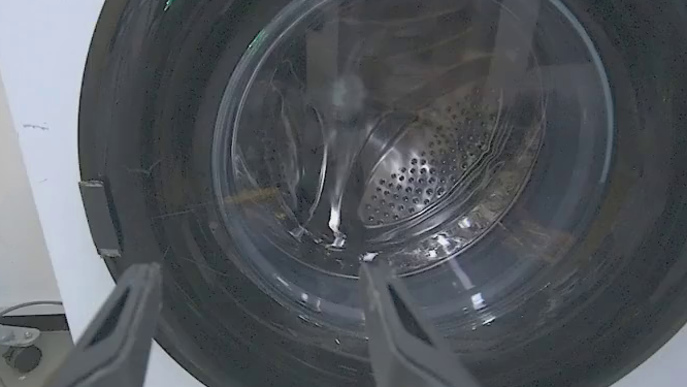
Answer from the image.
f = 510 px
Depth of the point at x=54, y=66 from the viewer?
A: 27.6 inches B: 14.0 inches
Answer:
B
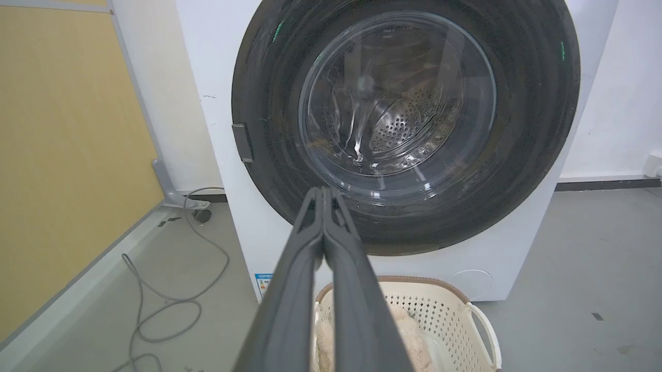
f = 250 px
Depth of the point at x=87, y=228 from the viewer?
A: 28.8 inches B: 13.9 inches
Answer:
A
